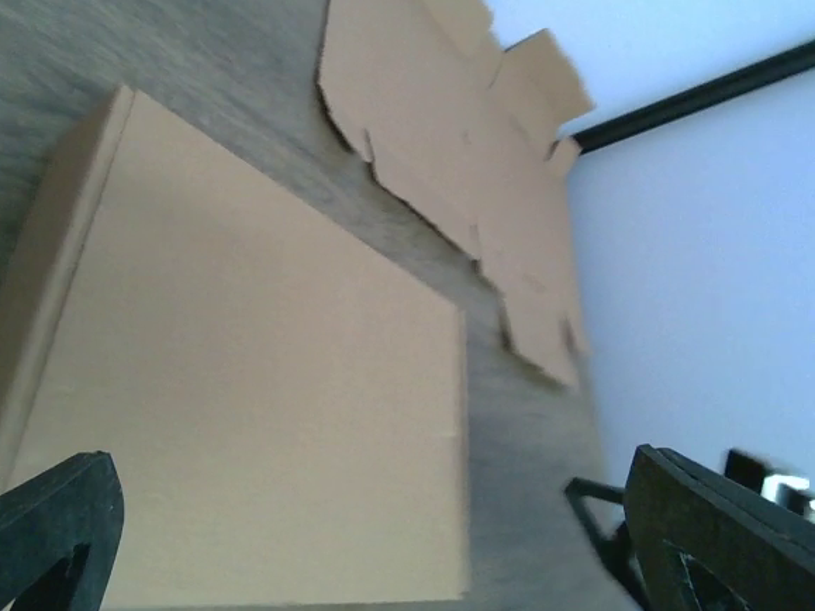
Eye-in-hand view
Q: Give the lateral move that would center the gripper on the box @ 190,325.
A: 7.0 centimetres left
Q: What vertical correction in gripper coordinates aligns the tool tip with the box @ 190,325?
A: 3.4 centimetres down
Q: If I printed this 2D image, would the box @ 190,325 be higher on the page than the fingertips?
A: yes
